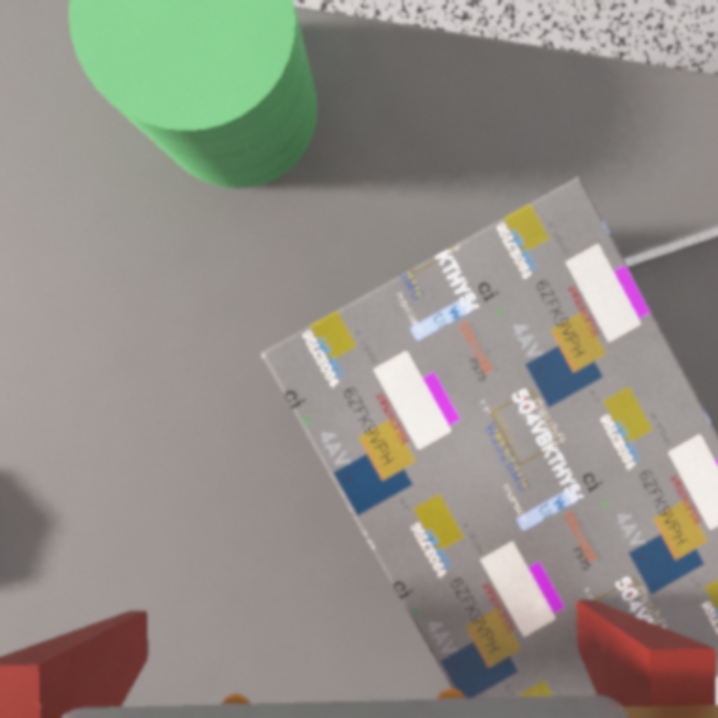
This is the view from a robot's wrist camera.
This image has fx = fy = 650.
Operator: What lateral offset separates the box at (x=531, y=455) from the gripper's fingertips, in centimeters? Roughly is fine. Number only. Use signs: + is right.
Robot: 4
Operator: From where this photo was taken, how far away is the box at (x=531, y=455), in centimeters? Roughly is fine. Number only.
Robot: 16
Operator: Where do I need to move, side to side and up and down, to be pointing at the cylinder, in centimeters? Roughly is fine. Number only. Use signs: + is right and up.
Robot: (-4, 13)
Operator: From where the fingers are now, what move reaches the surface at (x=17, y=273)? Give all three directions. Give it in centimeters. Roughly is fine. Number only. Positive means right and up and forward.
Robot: (-12, 9, 7)
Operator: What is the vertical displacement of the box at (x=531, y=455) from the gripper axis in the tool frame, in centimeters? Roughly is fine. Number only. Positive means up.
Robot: 4
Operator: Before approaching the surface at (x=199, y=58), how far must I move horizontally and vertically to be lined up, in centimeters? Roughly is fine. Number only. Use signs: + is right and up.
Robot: (-4, 14)
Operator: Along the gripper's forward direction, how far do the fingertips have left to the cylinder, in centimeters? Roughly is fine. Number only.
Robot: 1
